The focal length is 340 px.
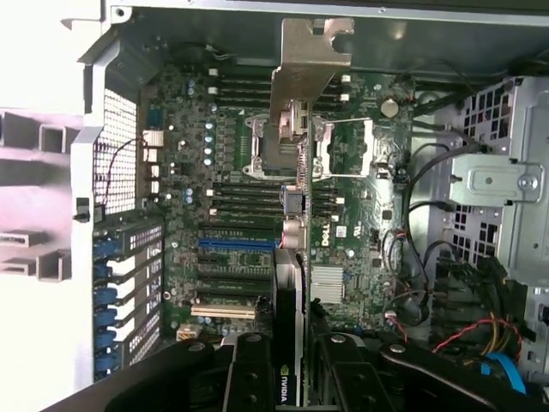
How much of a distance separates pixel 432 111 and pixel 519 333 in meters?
0.251

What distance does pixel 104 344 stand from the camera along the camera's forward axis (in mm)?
293

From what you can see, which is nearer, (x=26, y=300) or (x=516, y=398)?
(x=516, y=398)

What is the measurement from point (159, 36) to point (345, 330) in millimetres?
377

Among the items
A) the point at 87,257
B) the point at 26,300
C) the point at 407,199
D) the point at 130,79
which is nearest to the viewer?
the point at 87,257

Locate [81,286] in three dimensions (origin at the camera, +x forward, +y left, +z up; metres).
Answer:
(0.258, 0.148, -0.059)

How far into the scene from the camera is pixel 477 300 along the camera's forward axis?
328 millimetres

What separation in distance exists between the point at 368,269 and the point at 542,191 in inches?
7.43

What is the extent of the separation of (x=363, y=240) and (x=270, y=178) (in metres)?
0.132

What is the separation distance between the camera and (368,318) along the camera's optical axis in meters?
0.411

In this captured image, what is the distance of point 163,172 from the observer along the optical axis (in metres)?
0.394

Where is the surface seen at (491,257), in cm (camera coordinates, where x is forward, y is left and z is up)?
(32.6, -21.2, -4.6)

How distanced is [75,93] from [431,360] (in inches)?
18.43

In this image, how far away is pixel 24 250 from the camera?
1.383 feet

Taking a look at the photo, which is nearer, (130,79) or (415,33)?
(415,33)

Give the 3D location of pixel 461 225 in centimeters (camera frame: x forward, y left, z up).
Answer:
(39.0, -21.9, -1.8)

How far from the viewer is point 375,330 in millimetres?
412

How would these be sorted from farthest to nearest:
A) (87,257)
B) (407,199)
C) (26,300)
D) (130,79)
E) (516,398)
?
(26,300)
(407,199)
(130,79)
(87,257)
(516,398)

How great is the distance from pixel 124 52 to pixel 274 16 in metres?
0.123

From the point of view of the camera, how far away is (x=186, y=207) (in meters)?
0.403

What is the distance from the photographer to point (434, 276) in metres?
0.389

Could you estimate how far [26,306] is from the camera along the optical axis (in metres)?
0.437

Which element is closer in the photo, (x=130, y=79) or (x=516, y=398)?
(x=516, y=398)
